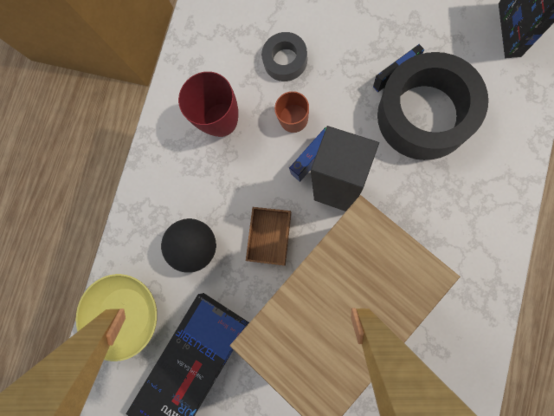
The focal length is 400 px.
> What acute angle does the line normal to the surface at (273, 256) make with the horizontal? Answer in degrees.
90
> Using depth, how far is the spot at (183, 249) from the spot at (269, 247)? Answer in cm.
10.6
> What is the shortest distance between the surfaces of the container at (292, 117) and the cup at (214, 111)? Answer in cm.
4.4
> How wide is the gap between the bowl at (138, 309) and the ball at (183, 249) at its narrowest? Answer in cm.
4.0
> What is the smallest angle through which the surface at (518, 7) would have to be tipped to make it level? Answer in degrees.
90
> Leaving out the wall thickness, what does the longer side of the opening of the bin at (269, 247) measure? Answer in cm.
6.1
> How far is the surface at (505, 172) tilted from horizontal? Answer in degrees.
0
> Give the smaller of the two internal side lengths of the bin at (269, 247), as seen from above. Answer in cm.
4.2
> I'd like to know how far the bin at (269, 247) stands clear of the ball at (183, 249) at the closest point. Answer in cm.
3.6
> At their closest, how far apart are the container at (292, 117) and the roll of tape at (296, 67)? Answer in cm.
3.2
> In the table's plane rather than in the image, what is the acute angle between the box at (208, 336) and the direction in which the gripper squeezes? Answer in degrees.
59
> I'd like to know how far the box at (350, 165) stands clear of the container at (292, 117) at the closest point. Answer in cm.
5.7
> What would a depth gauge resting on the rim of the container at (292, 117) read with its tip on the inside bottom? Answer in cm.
3.3
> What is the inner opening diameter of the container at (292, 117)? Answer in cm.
3.8
